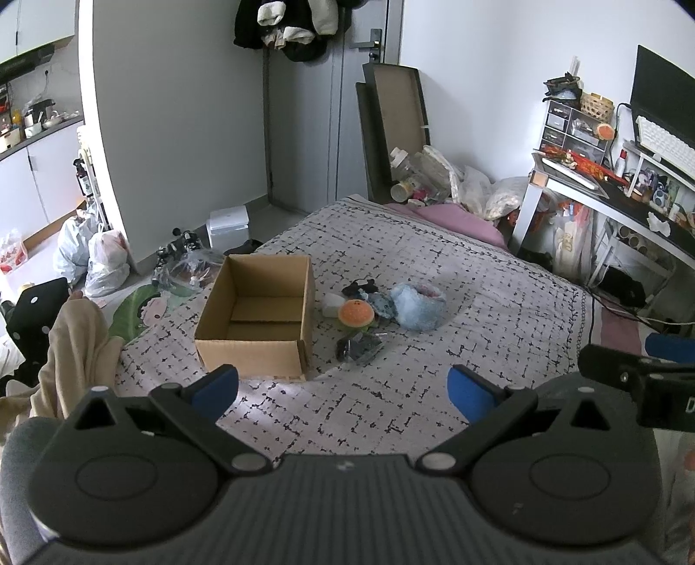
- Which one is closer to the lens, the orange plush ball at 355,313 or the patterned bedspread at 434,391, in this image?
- The patterned bedspread
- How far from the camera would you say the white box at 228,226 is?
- 143.6 centimeters
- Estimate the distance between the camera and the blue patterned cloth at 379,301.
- 54.5 centimeters
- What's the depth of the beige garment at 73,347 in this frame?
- 38.8 centimeters
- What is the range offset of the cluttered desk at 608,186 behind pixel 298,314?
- 9.1 centimeters
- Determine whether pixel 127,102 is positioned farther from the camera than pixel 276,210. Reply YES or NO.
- NO
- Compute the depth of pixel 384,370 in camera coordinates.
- 47.2 centimeters
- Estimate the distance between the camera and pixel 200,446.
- 6.2 centimeters
